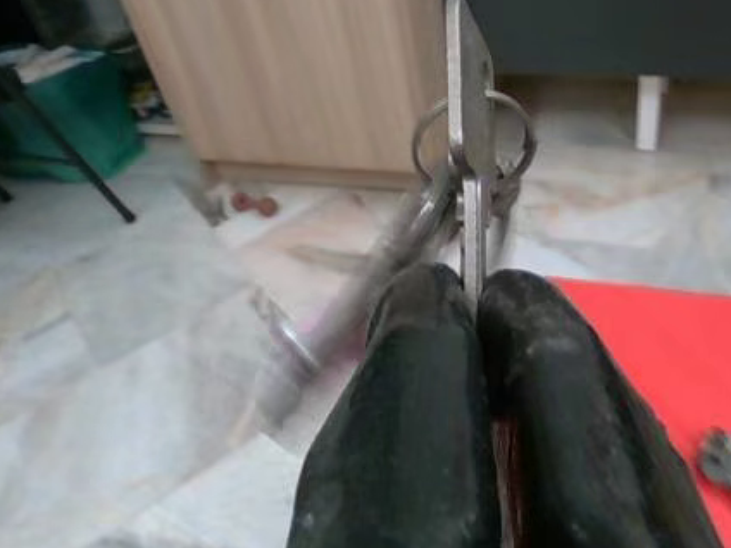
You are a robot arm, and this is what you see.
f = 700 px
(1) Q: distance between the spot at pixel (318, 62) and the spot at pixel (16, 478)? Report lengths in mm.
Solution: roughly 838 mm
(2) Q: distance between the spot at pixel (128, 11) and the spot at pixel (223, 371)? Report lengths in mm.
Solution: roughly 715 mm
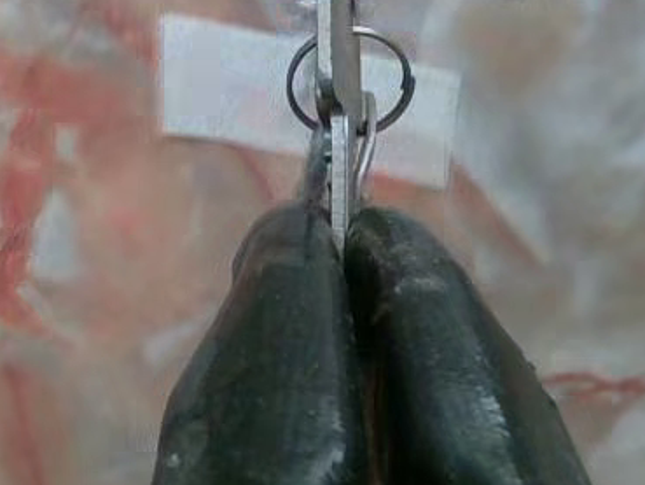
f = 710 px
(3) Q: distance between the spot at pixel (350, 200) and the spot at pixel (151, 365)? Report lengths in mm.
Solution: roughly 180 mm
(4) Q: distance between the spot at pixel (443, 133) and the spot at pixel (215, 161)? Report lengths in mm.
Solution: roughly 71 mm
